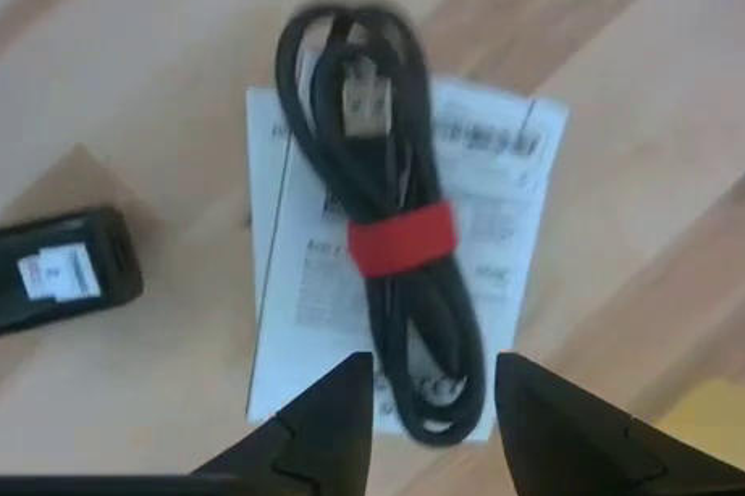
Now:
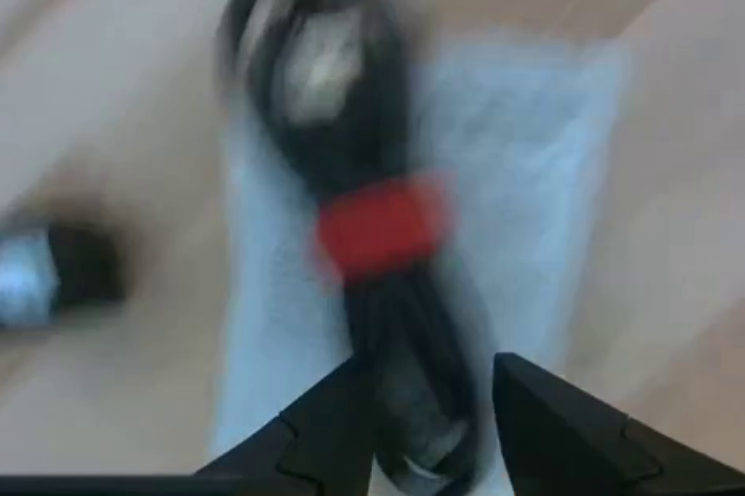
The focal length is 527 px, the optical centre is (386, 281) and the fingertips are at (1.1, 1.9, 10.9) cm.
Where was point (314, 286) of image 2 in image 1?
[340, 277]
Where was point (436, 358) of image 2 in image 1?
[449, 334]
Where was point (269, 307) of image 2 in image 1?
[298, 297]
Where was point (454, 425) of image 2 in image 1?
[456, 384]
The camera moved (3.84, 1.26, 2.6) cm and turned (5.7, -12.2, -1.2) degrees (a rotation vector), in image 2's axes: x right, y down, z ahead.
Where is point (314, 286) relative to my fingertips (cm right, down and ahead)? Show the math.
In image 1: (340, 277)
Lens distortion: small
Without the rotation = (340, 277) rotated by (-5.7, 12.2, 1.2) degrees = (452, 330)
Parallax in x = 452 - 314 = 138 px
Pixels from centre = 452 - 386 = 66 px
Depth = (focal length · move right - pixels from centre · move ahead) / parallax = (527 · 3.84 - 66 · 2.6) / 138 = (2023.68 - 171.6) / 138 = 1852.08 / 138 = 13.4 cm
Right of the camera = (x - centre x) · depth / focal length = (314 - 386) · 13.4 / 527 = -1.8 cm
Down from the camera = (y - centre y) · depth / focal length = (286 - 281) · 13.4 / 527 = 0.1 cm
Offset = (right, down, depth) - fingertips = (-1.8, 0.1, 13.4) - (1.1, 1.9, 10.9) = (-2.9, -1.8, 2.5) cm
If I closed now, would that point be between the fingertips? no
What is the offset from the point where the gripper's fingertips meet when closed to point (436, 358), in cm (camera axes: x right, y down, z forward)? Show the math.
In image 1: (449, 334)
Lens distortion: small
Without the rotation = (449, 334) rotated by (-5.7, 12.2, 1.2) degrees = (568, 395)
Parallax in x = 568 - 436 = 132 px
Pixels from centre = 568 - 386 = 182 px
Depth = (focal length · move right - pixels from centre · move ahead) / parallax = (527 · 3.84 - 182 · 2.6) / 132 = (2023.68 - 473.2) / 132 = 1550.48 / 132 = 11.7 cm
Right of the camera = (x - centre x) · depth / focal length = (436 - 386) · 11.7 / 527 = 1.1 cm
Down from the camera = (y - centre y) · depth / focal length = (358 - 281) · 11.7 / 527 = 1.7 cm
Offset = (right, down, depth) - fingertips = (1.1, 1.7, 11.7) - (1.1, 1.9, 10.9) = (0.0, -0.2, 0.8) cm
If I closed now, would that point be between the fingertips? maybe
